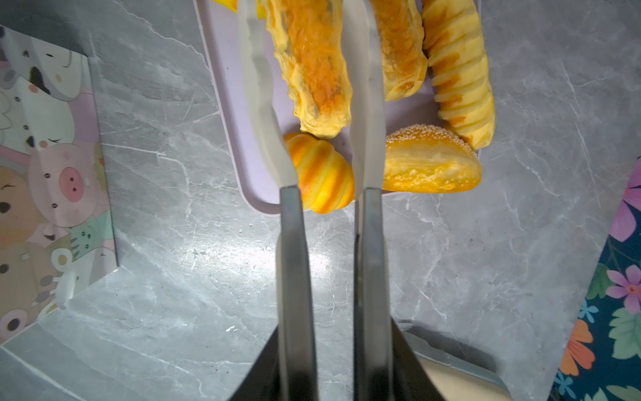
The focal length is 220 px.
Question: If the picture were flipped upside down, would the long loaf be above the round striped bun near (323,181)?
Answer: No

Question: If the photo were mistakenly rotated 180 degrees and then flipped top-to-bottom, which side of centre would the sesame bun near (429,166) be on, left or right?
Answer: Left

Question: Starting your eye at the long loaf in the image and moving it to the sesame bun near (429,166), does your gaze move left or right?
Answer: Right

